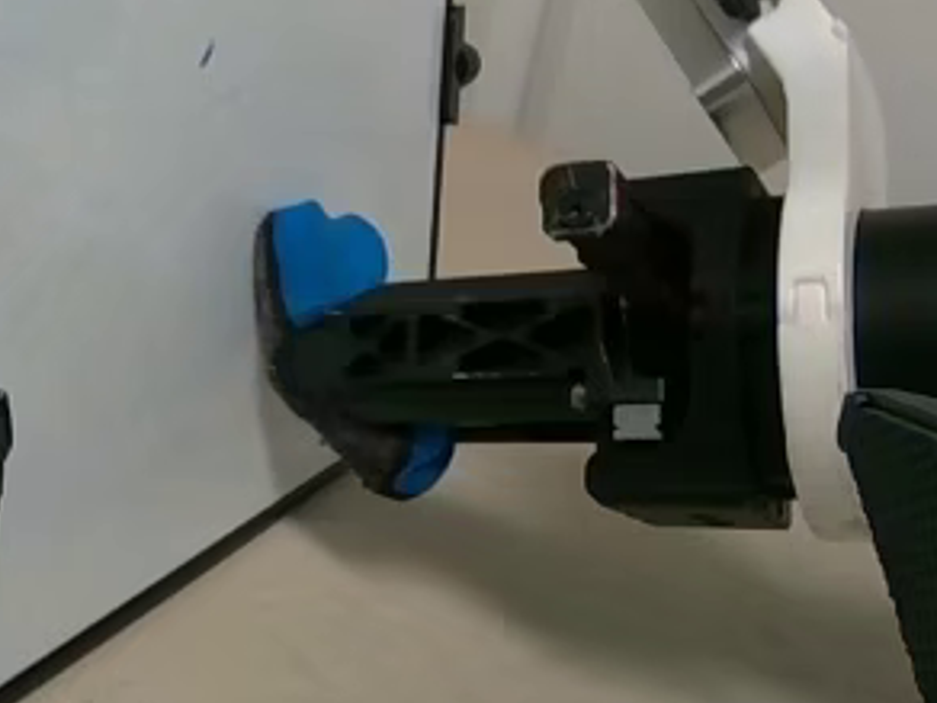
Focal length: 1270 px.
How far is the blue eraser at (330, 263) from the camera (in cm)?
24.9
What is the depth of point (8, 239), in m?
0.18
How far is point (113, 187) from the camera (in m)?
0.20
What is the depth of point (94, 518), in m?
0.21
